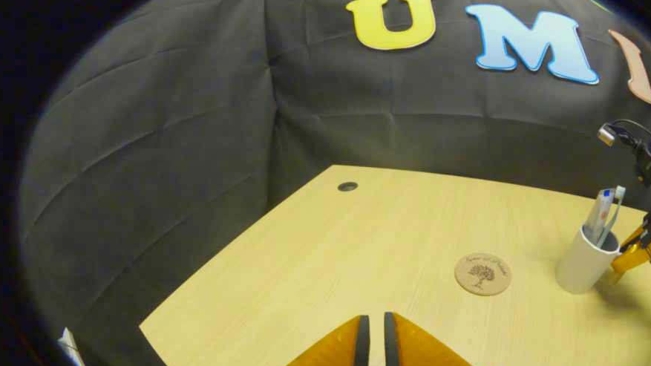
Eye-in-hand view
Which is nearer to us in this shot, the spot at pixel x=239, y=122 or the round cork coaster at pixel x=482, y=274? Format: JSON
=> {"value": "round cork coaster at pixel x=482, y=274"}
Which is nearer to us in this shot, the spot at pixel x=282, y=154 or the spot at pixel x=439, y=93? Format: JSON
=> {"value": "spot at pixel x=439, y=93"}
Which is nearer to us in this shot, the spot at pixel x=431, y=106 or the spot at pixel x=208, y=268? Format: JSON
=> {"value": "spot at pixel x=208, y=268"}
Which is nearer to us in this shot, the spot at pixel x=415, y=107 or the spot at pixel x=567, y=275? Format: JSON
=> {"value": "spot at pixel x=567, y=275"}
